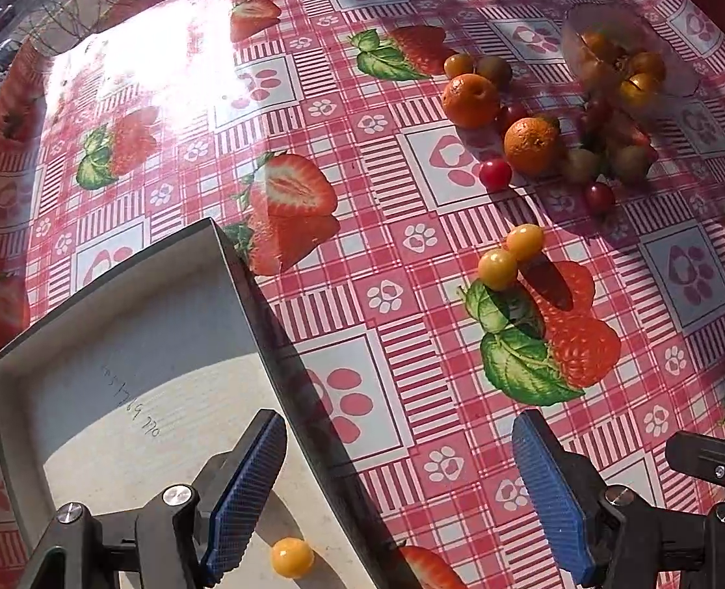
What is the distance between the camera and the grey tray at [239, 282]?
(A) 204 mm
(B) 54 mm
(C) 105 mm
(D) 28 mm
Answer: (A)
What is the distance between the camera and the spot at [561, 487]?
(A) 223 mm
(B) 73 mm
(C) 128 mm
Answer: (B)
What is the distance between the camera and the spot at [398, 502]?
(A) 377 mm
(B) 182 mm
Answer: (B)
